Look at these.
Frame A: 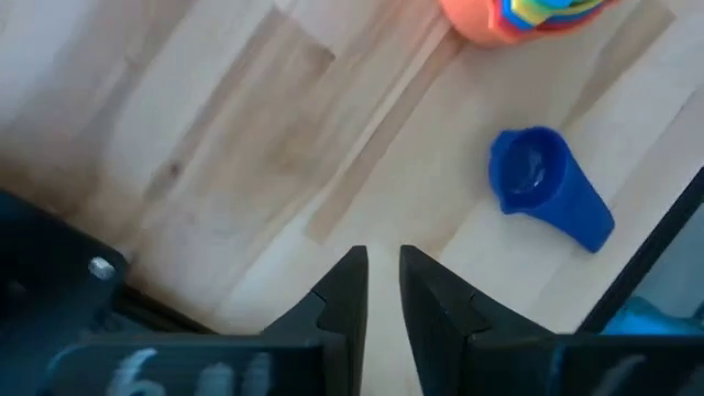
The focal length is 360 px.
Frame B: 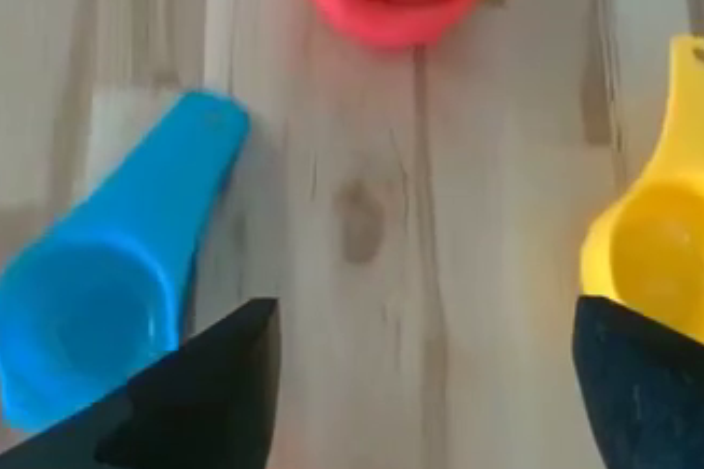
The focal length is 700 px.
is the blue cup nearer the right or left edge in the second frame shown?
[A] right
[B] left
B
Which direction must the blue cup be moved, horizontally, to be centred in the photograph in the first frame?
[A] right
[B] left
B
